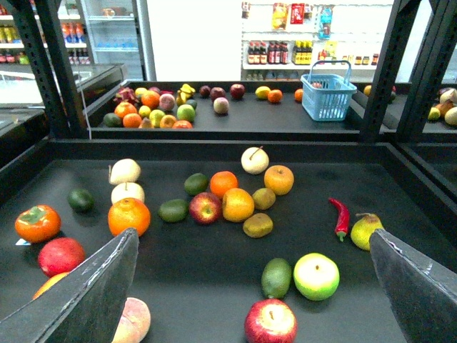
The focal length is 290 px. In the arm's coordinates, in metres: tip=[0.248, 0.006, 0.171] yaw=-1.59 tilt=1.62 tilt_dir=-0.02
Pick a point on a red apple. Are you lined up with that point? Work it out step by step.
Red apple: at (270, 322)
Going straight down, the gripper lands: below the picture
Offset right in the picture: about 0.049 m
Offset up in the picture: about 0.203 m
Picture right, in the arm's axes = (cos(yaw), sin(yaw)) = (cos(-1.59), sin(-1.59)) = (-0.019, -1.000)
Picture up, in the arm's axes = (-sin(yaw), cos(yaw)) = (1.000, -0.019)
Move = offset right * picture right + offset up * picture up = 0.049 * (-0.019, -1.000) + 0.203 * (1.000, -0.019) = (0.202, -0.053) m
Goal = tip + move = (0.248, 0.006) + (0.202, -0.053) = (0.450, -0.047) m
Length of the move = sqrt(0.202^2 + (-0.053)^2) = 0.209 m
Lined up (within 0.02 m)? 0.209 >= 0.02, so no
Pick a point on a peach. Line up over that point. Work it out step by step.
Peach: at (132, 320)
Going straight down, the gripper lands: below the picture
Offset right in the picture: about -0.167 m
Offset up in the picture: about 0.208 m
Picture right, in the arm's axes = (cos(yaw), sin(yaw)) = (cos(-1.59), sin(-1.59)) = (-0.019, -1.000)
Picture up, in the arm's axes = (-sin(yaw), cos(yaw)) = (1.000, -0.019)
Move = offset right * picture right + offset up * picture up = -0.167 * (-0.019, -1.000) + 0.208 * (1.000, -0.019) = (0.211, 0.163) m
Goal = tip + move = (0.248, 0.006) + (0.211, 0.163) = (0.459, 0.169) m
Length of the move = sqrt(0.211^2 + 0.163^2) = 0.267 m
Lined up before the move (within 0.02 m)? 0.267 >= 0.02, so no
